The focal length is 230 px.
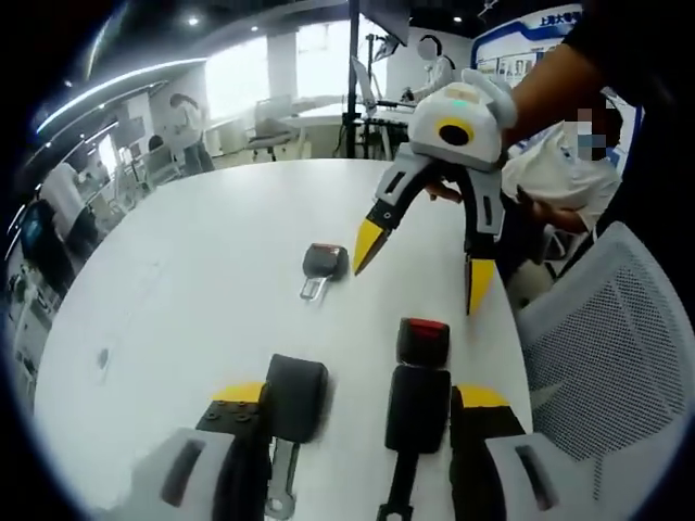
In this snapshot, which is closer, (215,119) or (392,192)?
(392,192)

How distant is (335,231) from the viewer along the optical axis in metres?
0.361

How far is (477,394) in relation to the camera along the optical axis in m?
0.087

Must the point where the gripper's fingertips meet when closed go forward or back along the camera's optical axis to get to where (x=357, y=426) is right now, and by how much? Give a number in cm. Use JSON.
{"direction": "forward", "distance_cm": 5.7}

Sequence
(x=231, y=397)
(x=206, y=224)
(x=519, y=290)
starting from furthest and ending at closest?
(x=519, y=290)
(x=206, y=224)
(x=231, y=397)

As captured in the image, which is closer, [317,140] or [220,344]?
[220,344]

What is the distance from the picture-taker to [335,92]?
307.7 cm

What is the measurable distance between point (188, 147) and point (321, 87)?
2.595m

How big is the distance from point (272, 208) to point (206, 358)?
31.2 cm

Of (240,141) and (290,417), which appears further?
(240,141)

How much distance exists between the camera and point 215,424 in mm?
64

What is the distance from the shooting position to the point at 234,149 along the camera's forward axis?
11.007ft

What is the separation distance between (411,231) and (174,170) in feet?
10.286

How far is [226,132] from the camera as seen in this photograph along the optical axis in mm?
3100

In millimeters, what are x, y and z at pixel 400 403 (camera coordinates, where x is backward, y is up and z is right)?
(-162, -100, 34)

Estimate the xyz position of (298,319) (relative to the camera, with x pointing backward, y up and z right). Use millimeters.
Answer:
(-250, -47, -67)

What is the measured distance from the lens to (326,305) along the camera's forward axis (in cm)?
26.4

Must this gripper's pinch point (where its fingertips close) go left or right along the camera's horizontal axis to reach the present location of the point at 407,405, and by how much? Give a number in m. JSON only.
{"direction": "right", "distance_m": 0.037}

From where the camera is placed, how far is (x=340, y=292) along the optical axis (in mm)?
277

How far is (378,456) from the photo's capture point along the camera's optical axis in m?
0.153

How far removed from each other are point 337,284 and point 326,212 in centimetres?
17.6

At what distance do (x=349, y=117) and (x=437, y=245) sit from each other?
0.757 meters

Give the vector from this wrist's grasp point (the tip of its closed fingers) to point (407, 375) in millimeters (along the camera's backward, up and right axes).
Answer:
(-61, -22, 38)

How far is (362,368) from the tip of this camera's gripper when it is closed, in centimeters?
10.1

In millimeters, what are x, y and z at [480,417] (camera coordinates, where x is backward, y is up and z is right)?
(-70, -56, 49)

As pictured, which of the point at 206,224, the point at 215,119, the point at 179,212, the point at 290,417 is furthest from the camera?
the point at 215,119

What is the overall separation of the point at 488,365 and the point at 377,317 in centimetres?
13.7
